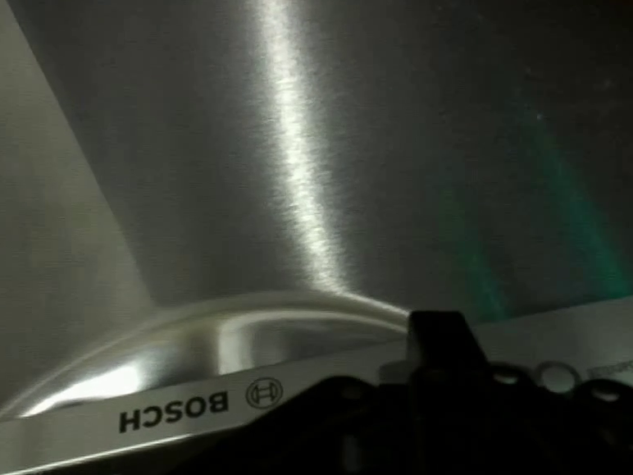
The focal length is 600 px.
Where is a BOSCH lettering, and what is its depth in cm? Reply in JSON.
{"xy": [147, 417], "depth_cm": 18.6}
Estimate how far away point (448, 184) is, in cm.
27.9
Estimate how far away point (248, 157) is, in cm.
31.8
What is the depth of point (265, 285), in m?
0.246
